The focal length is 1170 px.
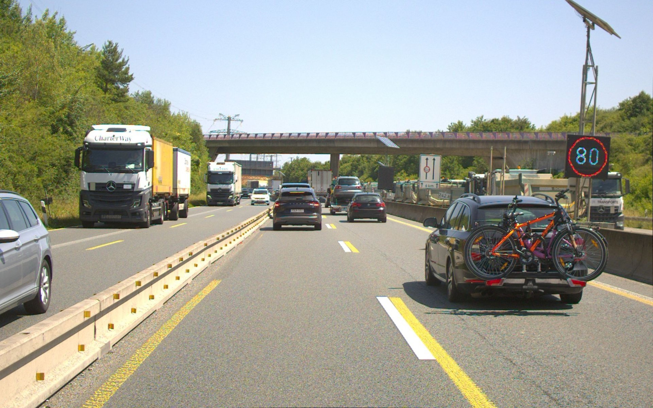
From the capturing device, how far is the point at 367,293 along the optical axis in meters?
16.9

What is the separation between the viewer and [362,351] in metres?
10.8

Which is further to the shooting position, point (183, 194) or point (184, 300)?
point (183, 194)

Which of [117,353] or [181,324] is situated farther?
[181,324]

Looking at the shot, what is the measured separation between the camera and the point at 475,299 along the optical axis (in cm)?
1476

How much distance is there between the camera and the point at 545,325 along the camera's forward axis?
13096mm

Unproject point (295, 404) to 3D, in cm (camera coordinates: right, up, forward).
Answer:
(-21, -143, 822)

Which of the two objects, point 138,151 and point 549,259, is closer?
point 549,259

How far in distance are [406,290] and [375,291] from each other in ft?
1.73

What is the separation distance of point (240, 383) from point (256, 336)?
275cm

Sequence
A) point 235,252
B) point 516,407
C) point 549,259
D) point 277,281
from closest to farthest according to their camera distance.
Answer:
1. point 516,407
2. point 549,259
3. point 277,281
4. point 235,252

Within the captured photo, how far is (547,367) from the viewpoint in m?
9.93

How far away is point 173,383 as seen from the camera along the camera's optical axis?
9.05 m

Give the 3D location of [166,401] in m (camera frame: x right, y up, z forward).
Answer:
(-1.12, -1.42, 8.28)

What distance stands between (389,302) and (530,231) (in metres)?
2.68

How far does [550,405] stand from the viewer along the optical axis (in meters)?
8.20

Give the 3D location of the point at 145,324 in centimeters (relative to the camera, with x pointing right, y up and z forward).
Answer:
(-189, -131, 1233)

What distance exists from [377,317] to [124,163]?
31.9 metres

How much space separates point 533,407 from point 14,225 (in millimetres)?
7513

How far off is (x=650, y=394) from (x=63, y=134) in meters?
55.5

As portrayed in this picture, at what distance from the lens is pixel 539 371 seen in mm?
9860

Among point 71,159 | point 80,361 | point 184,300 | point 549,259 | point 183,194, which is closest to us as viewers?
point 80,361

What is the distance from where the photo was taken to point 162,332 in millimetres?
12109
